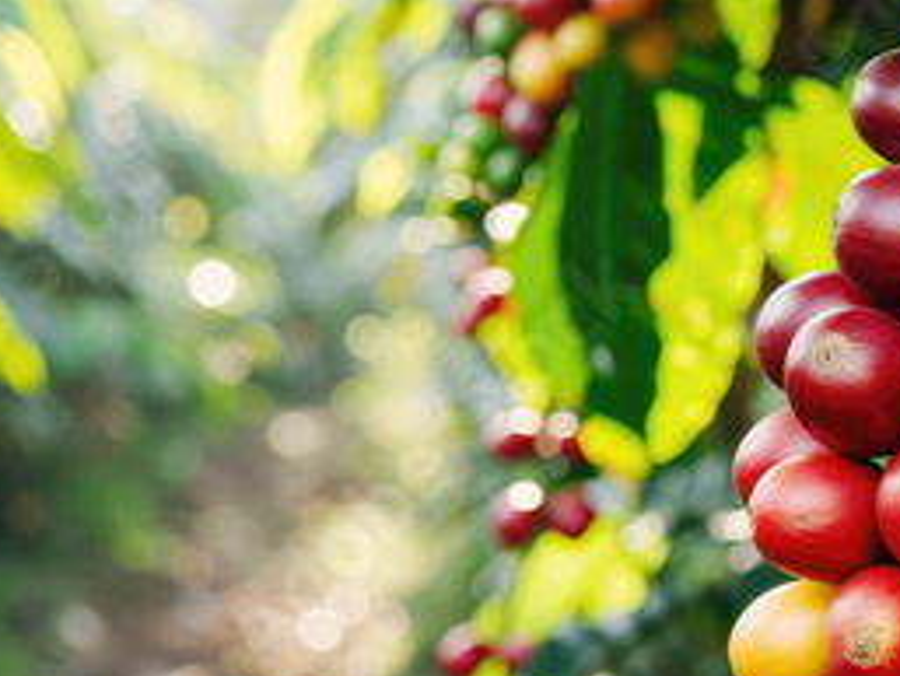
Along the camera's viewing axis, the coffee cherry at (807, 309) is 7.4 inches out.
